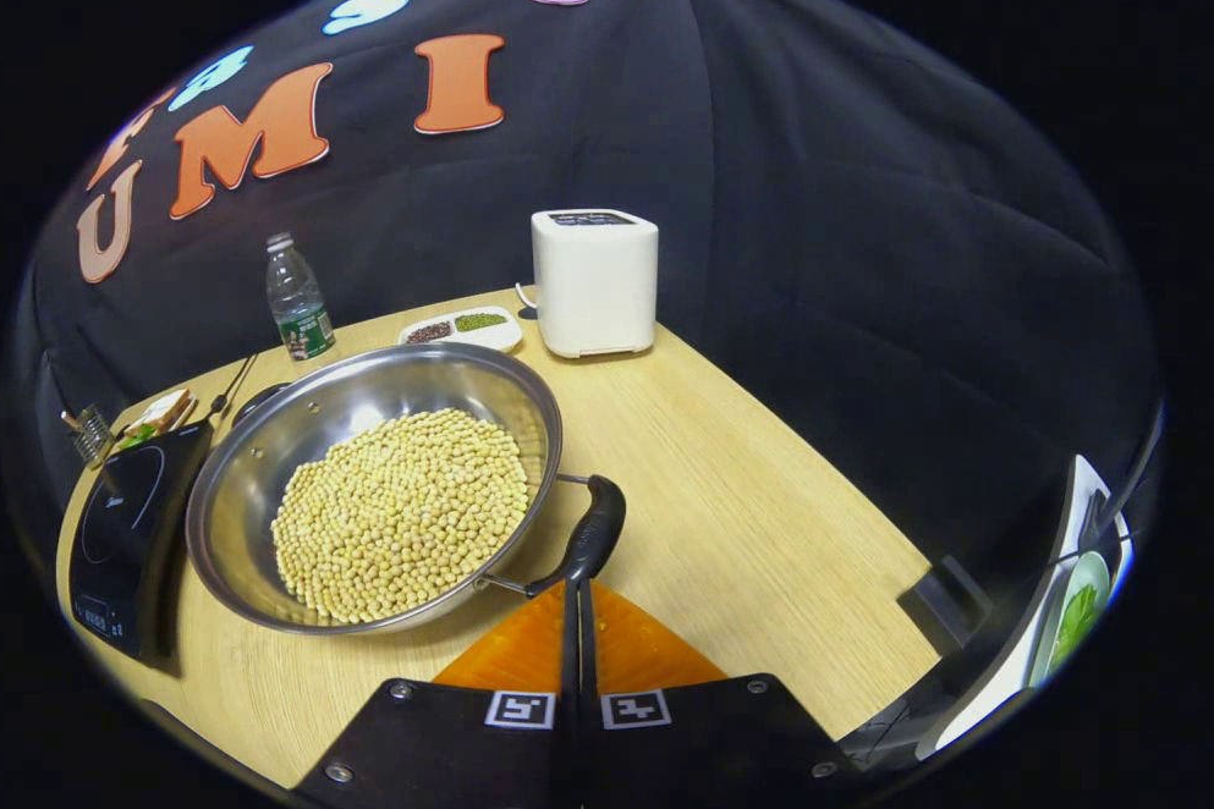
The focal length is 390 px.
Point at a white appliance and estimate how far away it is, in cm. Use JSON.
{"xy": [595, 280], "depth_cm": 36.9}
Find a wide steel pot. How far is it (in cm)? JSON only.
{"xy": [278, 451], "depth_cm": 26.4}
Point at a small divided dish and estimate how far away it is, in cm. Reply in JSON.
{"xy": [461, 326], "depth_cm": 50.7}
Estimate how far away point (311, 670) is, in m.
0.145
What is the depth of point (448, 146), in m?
0.533
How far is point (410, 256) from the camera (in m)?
0.644
